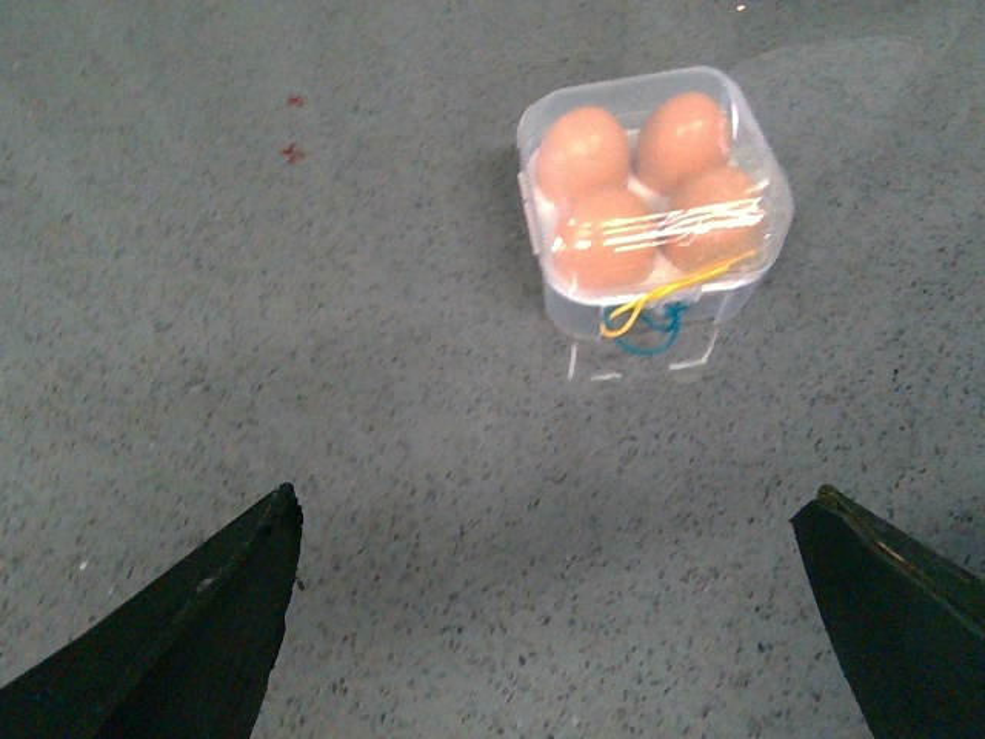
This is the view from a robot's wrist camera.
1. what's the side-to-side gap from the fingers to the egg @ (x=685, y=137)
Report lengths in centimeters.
7.3 right
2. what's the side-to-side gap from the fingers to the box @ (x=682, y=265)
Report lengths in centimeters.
6.7 right
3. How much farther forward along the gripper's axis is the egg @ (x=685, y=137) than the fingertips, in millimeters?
195
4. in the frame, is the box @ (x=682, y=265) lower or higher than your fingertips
higher
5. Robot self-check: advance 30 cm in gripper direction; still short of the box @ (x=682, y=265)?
no
